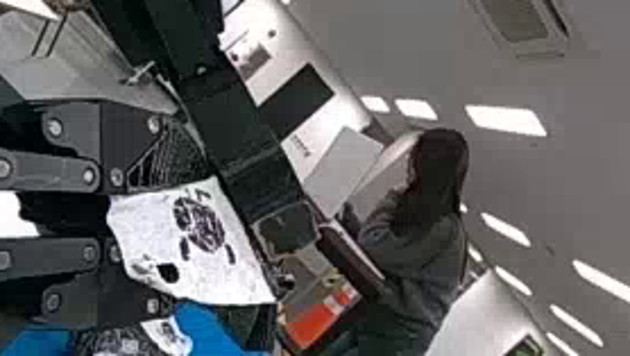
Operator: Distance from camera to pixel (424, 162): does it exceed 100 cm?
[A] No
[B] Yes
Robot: [B] Yes
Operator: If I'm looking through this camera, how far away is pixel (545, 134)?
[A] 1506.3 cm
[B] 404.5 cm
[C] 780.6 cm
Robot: [B] 404.5 cm
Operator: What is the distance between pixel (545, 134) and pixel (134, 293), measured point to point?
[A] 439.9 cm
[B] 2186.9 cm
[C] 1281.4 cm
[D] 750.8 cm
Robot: [A] 439.9 cm
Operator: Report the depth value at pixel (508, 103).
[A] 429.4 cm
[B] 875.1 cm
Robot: [A] 429.4 cm
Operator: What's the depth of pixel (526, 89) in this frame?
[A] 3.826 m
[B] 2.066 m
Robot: [A] 3.826 m
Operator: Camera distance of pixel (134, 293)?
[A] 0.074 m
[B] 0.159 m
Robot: [B] 0.159 m
